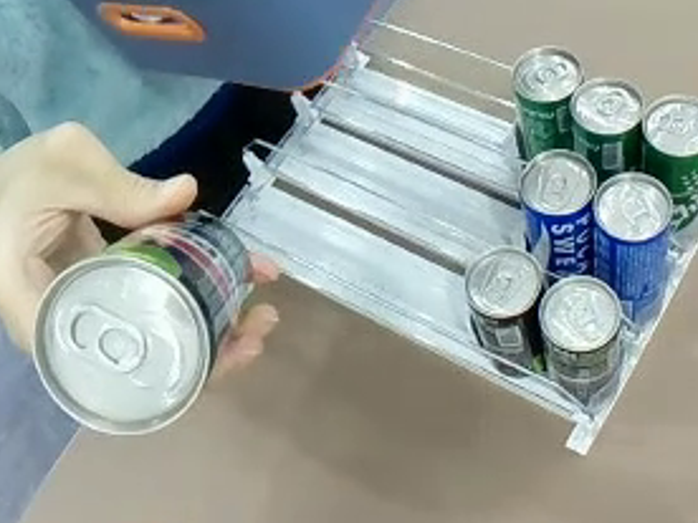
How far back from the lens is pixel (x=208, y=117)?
Roughly 90.7 cm.
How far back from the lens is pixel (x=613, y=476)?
Roughly 62.2 cm.
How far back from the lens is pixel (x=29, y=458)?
Roughly 176.5 cm.
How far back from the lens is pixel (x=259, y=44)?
Roughly 50.8 cm.
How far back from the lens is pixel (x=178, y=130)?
Roughly 87.8 cm.
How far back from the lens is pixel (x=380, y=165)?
Roughly 79.4 cm.
